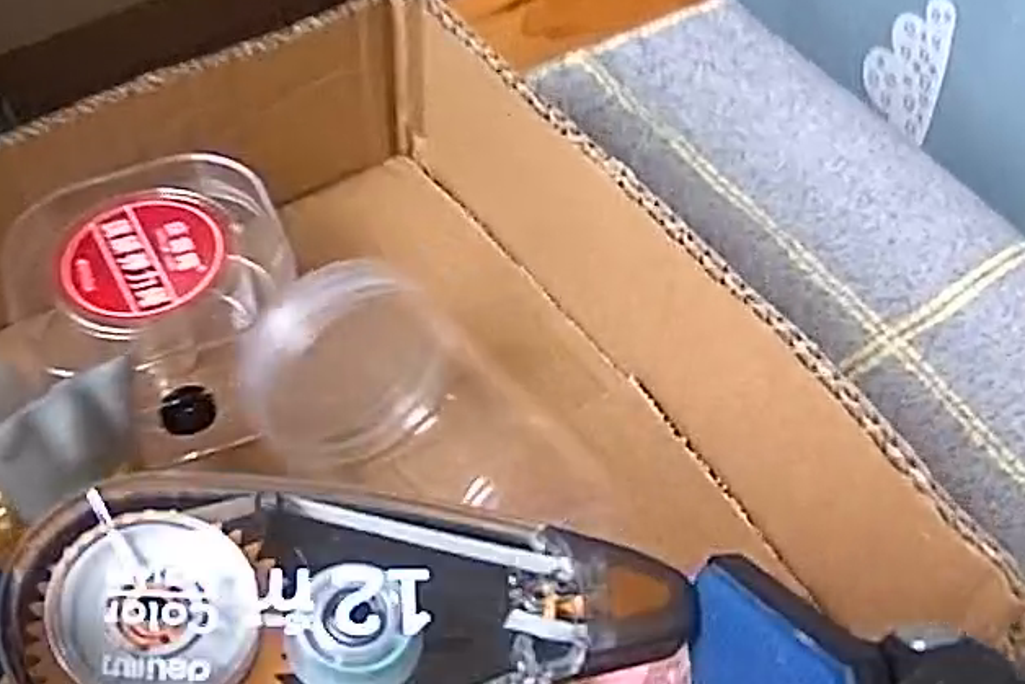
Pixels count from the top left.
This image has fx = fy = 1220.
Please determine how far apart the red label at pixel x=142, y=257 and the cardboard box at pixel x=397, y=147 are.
About 11.0 cm, straight-line.
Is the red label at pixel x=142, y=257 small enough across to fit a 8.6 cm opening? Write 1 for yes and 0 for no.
1
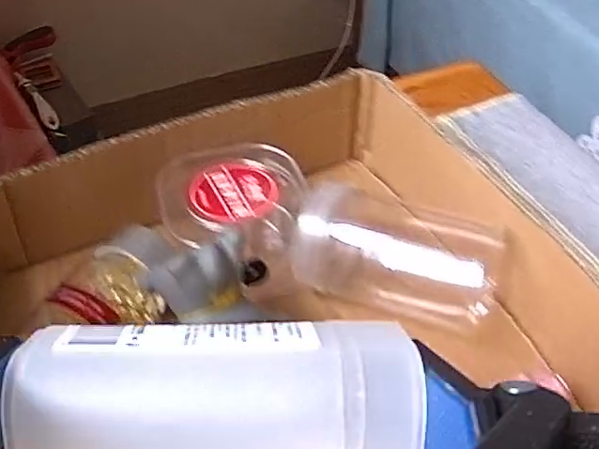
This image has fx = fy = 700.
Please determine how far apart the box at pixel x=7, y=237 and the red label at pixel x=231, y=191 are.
About 11.6 cm, straight-line.
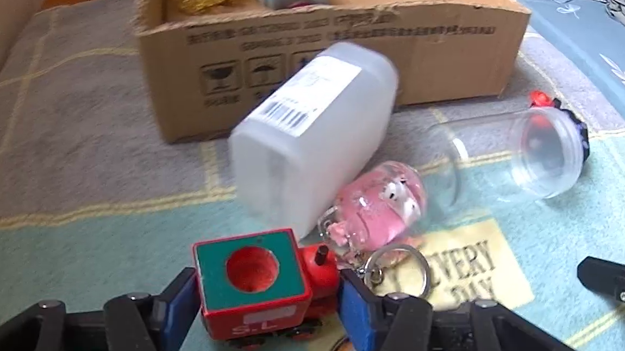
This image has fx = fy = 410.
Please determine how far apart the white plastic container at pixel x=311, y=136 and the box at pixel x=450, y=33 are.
About 12.7 cm, straight-line.
